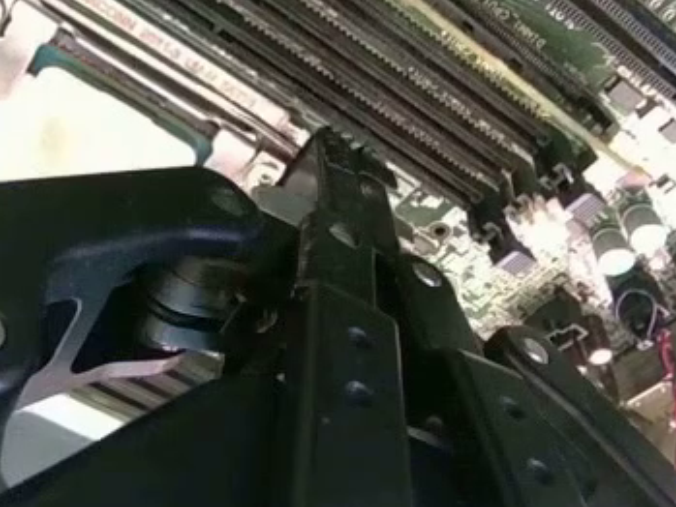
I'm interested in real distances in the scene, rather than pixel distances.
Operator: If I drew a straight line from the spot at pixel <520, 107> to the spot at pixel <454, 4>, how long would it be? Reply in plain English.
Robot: The segment joining the spot at pixel <520, 107> and the spot at pixel <454, 4> has a length of 1.0 inches.
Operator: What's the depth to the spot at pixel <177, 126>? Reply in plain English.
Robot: The distance from the camera to the spot at pixel <177, 126> comes out to 6.6 inches.
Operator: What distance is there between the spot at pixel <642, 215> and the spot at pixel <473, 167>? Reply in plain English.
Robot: As the crow flies, the spot at pixel <642, 215> to the spot at pixel <473, 167> is 1.6 inches.
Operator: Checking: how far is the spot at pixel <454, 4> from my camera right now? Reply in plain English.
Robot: The range from the camera to the spot at pixel <454, 4> is 6.0 inches.
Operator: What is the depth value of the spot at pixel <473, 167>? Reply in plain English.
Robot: The spot at pixel <473, 167> sits 6.9 inches from the camera.
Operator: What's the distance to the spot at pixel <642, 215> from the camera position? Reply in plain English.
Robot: In camera coordinates, the spot at pixel <642, 215> has a depth of 7.1 inches.
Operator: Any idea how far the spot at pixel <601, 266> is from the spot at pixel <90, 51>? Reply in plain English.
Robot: Going straight from the spot at pixel <601, 266> to the spot at pixel <90, 51> covers 4.9 inches.
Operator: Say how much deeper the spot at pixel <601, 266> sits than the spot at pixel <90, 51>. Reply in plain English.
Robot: The spot at pixel <601, 266> is farther from the camera than the spot at pixel <90, 51> by 1.2 inches.
